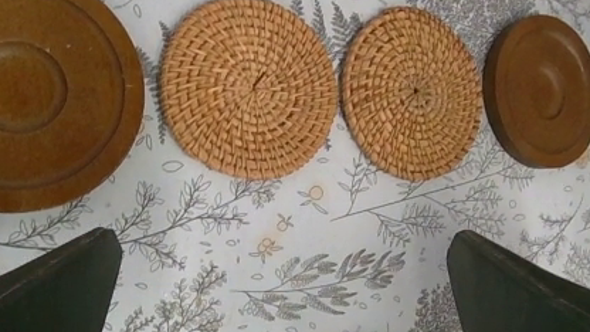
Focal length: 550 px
fingertips past the dark wooden coaster seen at <542, 100> after moving the gripper 28cm forward? Yep
From the gripper, is the dark wooden coaster seen at <542, 100> toward the left or right edge of the image? Right
